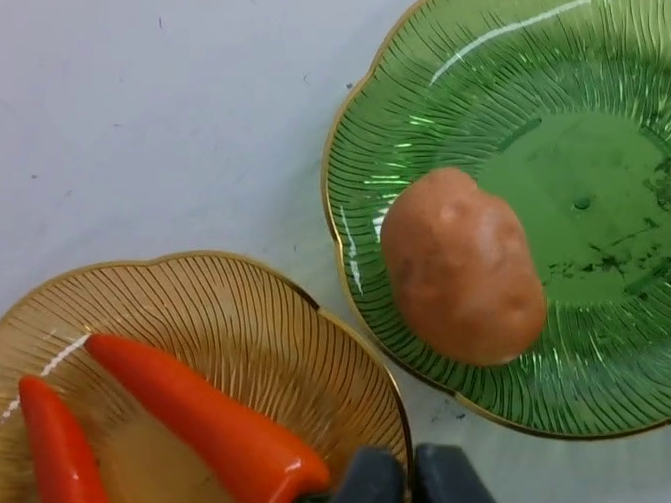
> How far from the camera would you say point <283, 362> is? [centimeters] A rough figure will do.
44 cm.
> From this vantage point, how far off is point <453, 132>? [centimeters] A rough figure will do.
47 cm.
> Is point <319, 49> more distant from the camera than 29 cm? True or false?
True.
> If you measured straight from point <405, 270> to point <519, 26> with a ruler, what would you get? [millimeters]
156 mm.
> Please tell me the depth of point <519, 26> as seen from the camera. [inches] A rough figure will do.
18 in.
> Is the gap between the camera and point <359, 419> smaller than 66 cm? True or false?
True.
